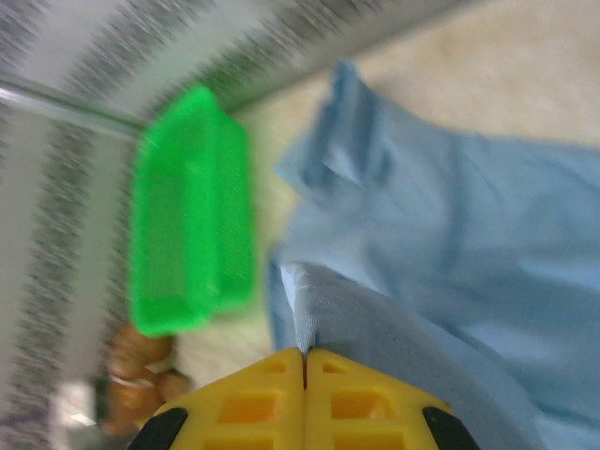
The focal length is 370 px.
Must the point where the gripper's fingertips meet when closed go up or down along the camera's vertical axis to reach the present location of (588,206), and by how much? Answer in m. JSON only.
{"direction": "up", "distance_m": 0.052}

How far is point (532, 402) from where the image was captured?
28.0 centimetres

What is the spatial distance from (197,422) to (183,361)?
685 millimetres

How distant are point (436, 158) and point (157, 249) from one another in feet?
1.729

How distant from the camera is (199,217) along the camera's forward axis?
704 millimetres

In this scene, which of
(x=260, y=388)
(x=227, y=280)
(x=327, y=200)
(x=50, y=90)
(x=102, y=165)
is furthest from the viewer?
(x=102, y=165)

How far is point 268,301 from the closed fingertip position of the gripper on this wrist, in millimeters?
400

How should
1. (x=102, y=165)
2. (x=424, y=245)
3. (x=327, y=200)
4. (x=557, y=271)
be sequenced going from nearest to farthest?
(x=557, y=271) → (x=424, y=245) → (x=327, y=200) → (x=102, y=165)

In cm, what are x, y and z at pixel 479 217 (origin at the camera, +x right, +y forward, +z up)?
(16.3, 33.4, 1.0)

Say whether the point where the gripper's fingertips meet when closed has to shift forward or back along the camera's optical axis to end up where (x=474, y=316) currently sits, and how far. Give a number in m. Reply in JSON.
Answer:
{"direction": "forward", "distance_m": 0.211}

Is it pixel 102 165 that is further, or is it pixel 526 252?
pixel 102 165

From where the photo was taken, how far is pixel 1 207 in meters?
0.607

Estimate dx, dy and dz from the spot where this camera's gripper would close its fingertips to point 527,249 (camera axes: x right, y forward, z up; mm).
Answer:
(182, 200, 19)

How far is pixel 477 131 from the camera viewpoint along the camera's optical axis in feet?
1.177

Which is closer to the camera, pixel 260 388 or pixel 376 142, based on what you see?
pixel 260 388

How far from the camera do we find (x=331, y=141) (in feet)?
1.415

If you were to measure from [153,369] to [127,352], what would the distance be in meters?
0.056

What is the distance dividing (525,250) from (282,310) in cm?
28.7

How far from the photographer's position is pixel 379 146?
36.8 centimetres

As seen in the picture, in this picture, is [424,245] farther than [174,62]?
No

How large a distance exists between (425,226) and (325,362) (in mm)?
285

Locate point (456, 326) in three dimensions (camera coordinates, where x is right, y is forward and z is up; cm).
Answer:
(13.3, 31.3, -8.3)

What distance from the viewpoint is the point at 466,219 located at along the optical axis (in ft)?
1.106

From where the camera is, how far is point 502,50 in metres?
0.353

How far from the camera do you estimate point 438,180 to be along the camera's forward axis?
1.116 feet

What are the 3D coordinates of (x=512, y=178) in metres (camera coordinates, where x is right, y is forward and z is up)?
(0.183, 0.316, 0.044)

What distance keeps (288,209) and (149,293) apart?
0.312m
